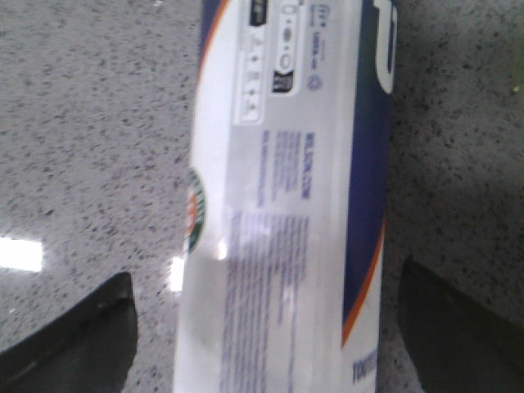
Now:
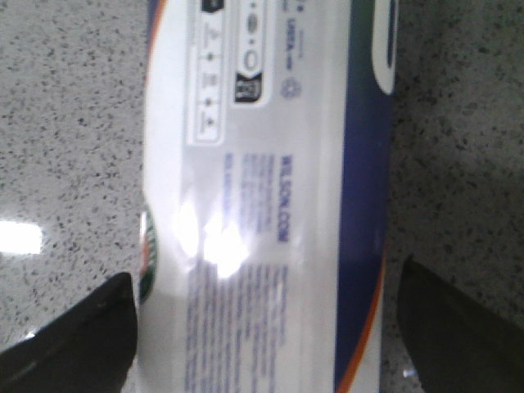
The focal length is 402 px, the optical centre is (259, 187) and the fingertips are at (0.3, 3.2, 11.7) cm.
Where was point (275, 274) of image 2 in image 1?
[299, 223]
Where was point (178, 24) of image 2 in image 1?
[229, 35]
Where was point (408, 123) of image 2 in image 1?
[405, 125]
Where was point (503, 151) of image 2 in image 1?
[484, 149]
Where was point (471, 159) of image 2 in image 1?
[457, 155]
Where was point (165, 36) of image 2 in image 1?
[218, 44]
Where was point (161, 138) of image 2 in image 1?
[214, 120]
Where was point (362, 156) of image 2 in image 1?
[367, 137]
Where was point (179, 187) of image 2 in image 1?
[225, 158]
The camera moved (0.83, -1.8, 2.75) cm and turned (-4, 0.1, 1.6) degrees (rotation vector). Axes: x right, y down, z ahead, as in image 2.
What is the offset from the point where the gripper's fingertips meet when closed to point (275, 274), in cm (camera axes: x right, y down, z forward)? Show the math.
Same point in image 1: (299, 223)
Lens distortion: small
Without the rotation = (299, 223) rotated by (4, -0.1, -1.6) degrees = (299, 194)
Parallax in y = 194 − 274 = -80 px
Pixels from centre = 194 − 187 = 7 px
Depth = (focal length × move down − pixels from centre × move ahead) ÷ parallax = (402 × (-1.8) − 7 × 2.75) ÷ (-80) = (-723.6 − 19.25) ÷ (-80) = -742.85 ÷ (-80) = 9.3 cm
Right of the camera = (x − centre x) × depth ÷ focal length = (275 − 259) × 9.3 ÷ 402 = 0.4 cm
Down from the camera = (y − centre y) × depth ÷ focal length = (274 − 187) × 9.3 ÷ 402 = 2.0 cm
Offset = (right, down, depth) − fingertips = (0.4, 2.0, 9.3) − (0.3, 3.2, 11.7) = (0.1, -1.2, -2.4) cm
If I closed now, would that point be between the fingertips? no
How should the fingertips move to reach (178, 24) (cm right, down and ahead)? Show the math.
Same point in image 1: (229, 35)
Lens distortion: small
Without the rotation = (229, 35) rotated by (4, -0.1, -1.6) degrees = (223, 3)
Parallax in x = 223 − 178 = 45 px
Pixels from centre = 223 − 259 = -36 px
Depth = (focal length × move right − pixels from centre × move ahead) ÷ parallax = (402 × 0.83 − (-36) × 2.75) ÷ 45 = (333.66 − (-99)) ÷ 45 = 432.66 ÷ 45 = 9.6 cm
Right of the camera = (x − centre x) × depth ÷ focal length = (178 − 259) × 9.6 ÷ 402 = -1.9 cm
Down from the camera = (y − centre y) × depth ÷ focal length = (24 − 187) × 9.6 ÷ 402 = -3.9 cm
Offset = (right, down, depth) − fingertips = (-1.9, -3.9, 9.6) − (0.3, 3.2, 11.7) = (-2.2, -7.1, -2.1) cm
If I closed now, would that point be between the fingertips? no
